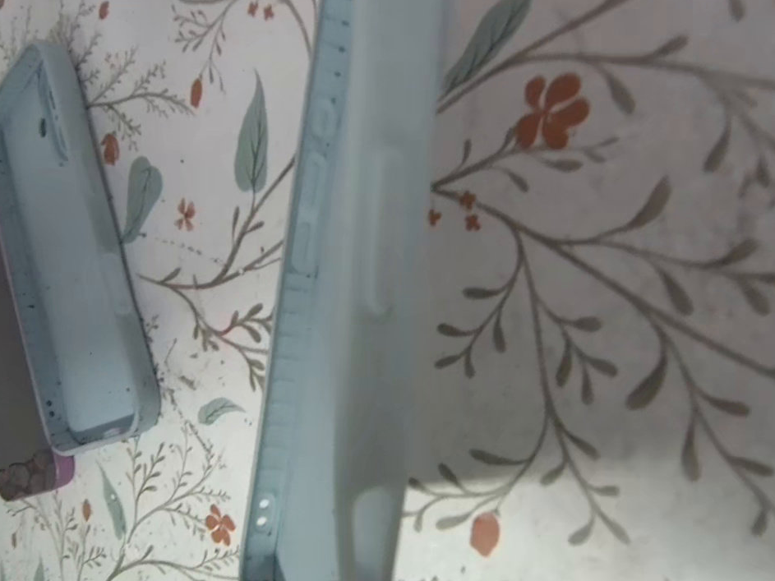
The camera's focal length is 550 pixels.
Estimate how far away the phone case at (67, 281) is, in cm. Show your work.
Real size: about 15.4 cm
Edges: (11, 67), (110, 441)
Size in pixels = sqrt((110 - 11)^2 + (441 - 67)^2) = 387 px
Distance from the camera = focal length * real size / size in pixels = 550 * 15.4 / 387 = 21.9 cm
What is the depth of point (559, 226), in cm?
12.0
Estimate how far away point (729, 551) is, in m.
0.108
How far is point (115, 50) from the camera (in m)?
0.204
